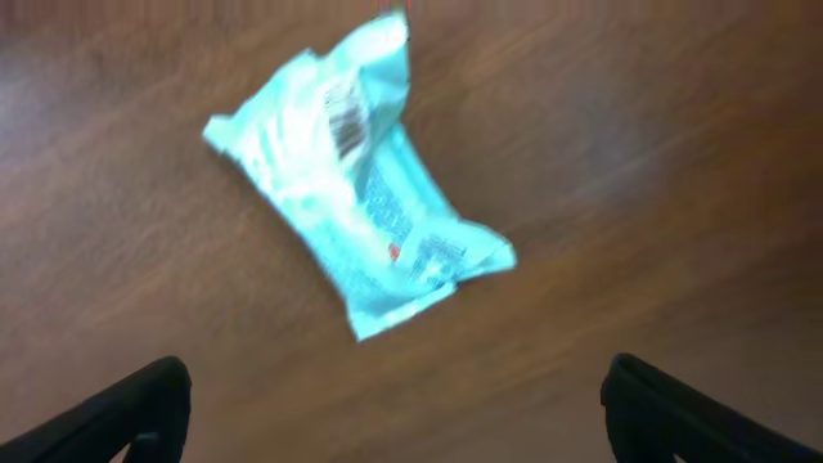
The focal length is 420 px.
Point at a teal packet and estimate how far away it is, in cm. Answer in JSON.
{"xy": [360, 211], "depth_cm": 14.4}
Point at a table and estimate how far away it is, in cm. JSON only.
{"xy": [669, 153], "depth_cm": 20.1}
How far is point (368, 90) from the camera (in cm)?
14.1
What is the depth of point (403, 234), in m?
0.17
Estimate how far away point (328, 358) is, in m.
0.24
